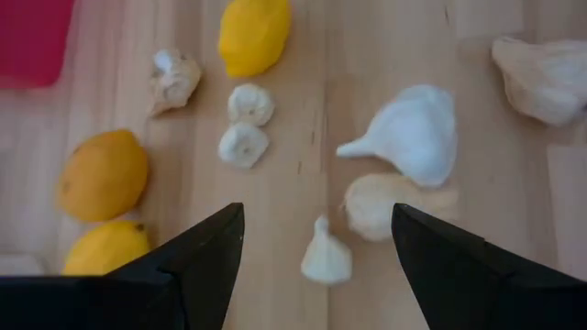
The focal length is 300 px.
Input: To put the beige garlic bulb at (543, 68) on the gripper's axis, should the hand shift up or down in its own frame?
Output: up
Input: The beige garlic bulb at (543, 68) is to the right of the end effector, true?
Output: Yes.
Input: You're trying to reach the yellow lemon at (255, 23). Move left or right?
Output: left
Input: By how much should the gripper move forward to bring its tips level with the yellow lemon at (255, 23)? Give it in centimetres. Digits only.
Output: 12.9
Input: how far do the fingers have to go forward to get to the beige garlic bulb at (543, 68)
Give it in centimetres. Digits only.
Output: 7.5
